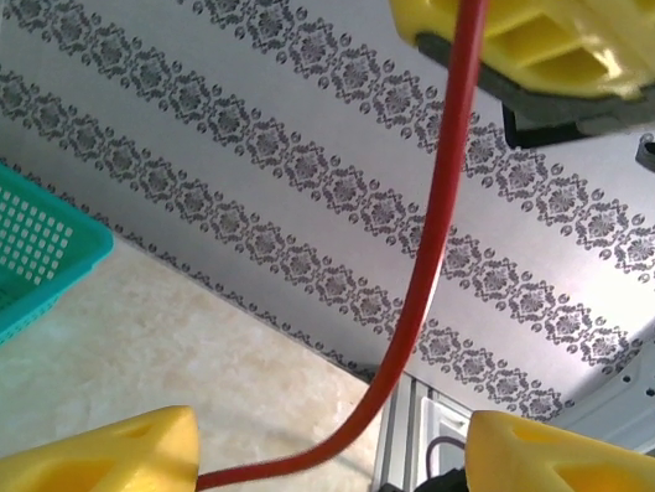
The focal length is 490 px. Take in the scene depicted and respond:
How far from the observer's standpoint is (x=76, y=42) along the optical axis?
0.65 meters

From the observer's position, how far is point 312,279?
0.72 metres

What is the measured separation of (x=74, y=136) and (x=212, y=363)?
1.299 feet

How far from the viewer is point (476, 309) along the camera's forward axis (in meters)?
0.68

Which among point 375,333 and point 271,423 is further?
point 375,333

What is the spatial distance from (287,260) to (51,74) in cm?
41.6

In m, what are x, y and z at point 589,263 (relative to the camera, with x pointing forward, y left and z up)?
(0.624, -0.339, -0.023)

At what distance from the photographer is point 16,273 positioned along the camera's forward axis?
0.52m

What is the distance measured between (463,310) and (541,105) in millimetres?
626

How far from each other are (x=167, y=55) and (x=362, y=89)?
0.838 ft

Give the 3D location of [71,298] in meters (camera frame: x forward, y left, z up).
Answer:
(0.549, 0.291, -0.059)

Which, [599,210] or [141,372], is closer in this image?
[141,372]

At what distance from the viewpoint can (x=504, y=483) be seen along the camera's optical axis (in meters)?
0.08

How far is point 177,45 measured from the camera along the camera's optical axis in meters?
0.62

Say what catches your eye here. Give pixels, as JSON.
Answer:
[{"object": "red cable", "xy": [417, 290]}]

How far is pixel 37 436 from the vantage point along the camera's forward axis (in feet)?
1.35

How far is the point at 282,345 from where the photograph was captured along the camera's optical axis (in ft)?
2.17

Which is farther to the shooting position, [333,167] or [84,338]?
[333,167]
